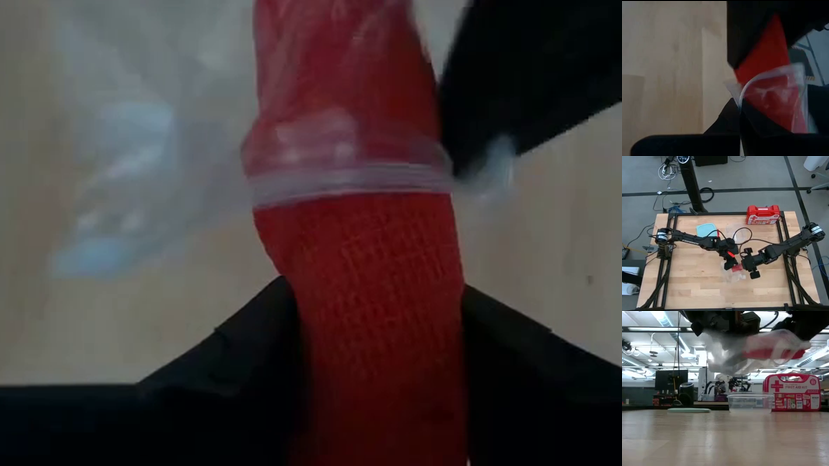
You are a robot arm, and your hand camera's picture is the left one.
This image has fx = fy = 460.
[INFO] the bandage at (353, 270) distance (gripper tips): 24 millimetres
